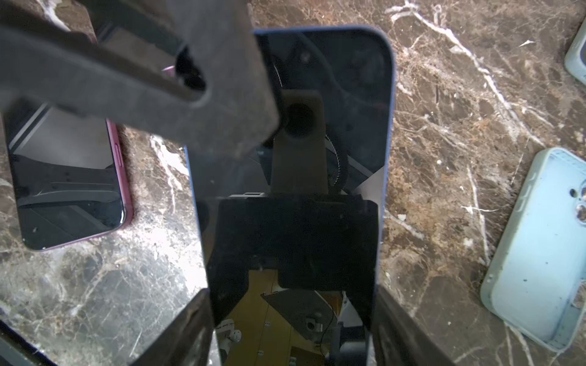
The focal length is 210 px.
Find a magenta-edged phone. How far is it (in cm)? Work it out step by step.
Position in the image: (69, 177)
Edges: (59, 111), (80, 240)
Span in the image = √((80 − 59)² + (240 − 111)²) = 131 px
True span ≈ 9.1 cm
Distance = focal length × true span / span in the image = 210 × 9.1 / 131 = 14.6 cm
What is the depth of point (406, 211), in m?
0.17
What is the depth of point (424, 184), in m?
0.18
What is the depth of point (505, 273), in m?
0.17
